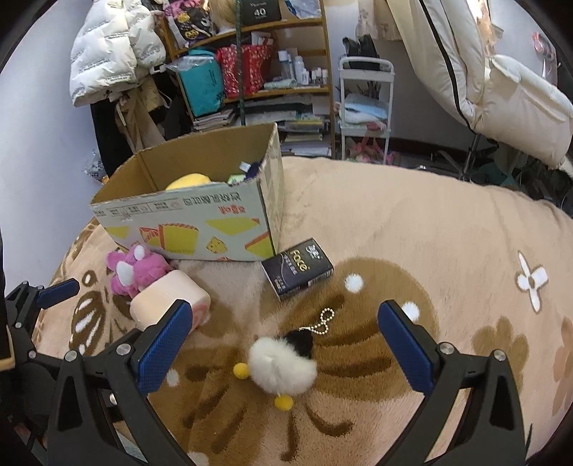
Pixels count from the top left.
1. depth from camera for the spot at pixel (253, 221)
a: 0.205 m
b: 0.616 m
c: 0.355 m
d: 1.068 m
a: 0.205 m
2. What is the depth value of the tan fleece blanket @ (412, 222)?
a: 0.081 m
b: 0.147 m
c: 0.266 m
c: 0.266 m
3. From this vantage point, how far off is the spot at pixel (331, 103)?
a: 0.810 m
b: 0.460 m
a: 0.810 m
4. How far away does the spot at pixel (222, 169) sit from the point where this was shot?
a: 0.315 m
b: 0.164 m
a: 0.315 m
5. How far is the spot at pixel (260, 404) from me, looking through this camera?
a: 0.109 m
b: 0.162 m
b: 0.162 m
6. Quick check: how far is the spot at pixel (310, 101) from the tan fleece blanket @ (412, 222)?
a: 0.851 m
b: 0.412 m
a: 0.851 m
